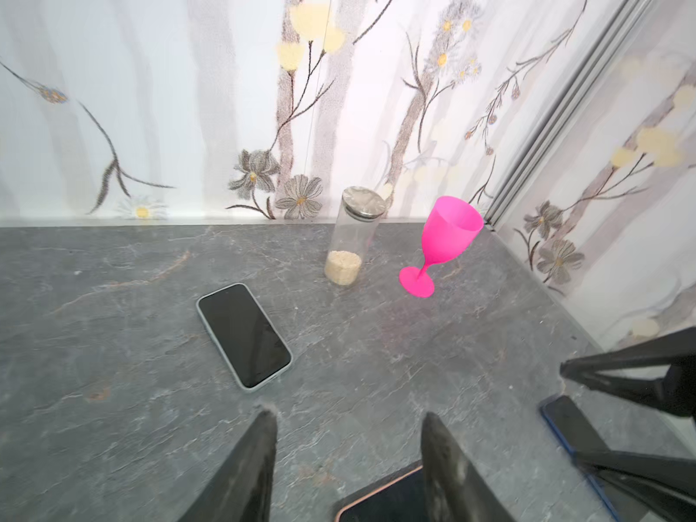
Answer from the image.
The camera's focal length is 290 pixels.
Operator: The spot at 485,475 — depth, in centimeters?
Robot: 36.9 centimeters
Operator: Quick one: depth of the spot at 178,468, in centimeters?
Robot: 29.5 centimeters
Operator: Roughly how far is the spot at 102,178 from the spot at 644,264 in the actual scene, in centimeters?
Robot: 101.8 centimeters
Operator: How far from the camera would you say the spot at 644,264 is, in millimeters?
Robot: 594 millimeters
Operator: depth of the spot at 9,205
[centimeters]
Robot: 44.4 centimeters
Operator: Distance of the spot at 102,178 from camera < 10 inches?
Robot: no
